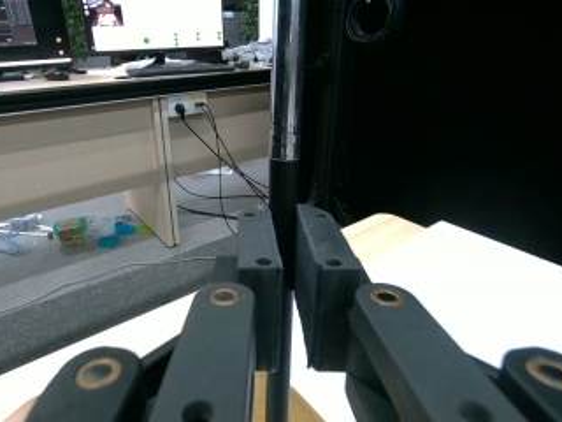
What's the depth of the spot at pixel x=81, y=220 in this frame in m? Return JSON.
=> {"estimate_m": 1.76}
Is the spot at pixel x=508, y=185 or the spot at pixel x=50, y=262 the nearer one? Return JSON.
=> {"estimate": "spot at pixel x=508, y=185"}
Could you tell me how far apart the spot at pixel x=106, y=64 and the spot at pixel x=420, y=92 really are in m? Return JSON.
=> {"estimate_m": 1.30}
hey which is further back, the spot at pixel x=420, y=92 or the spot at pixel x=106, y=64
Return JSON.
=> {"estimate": "spot at pixel x=106, y=64"}
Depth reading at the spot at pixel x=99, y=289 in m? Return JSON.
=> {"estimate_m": 1.44}
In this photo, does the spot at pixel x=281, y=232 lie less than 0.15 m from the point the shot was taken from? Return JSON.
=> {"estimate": true}
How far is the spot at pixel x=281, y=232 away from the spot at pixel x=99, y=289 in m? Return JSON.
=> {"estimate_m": 1.53}
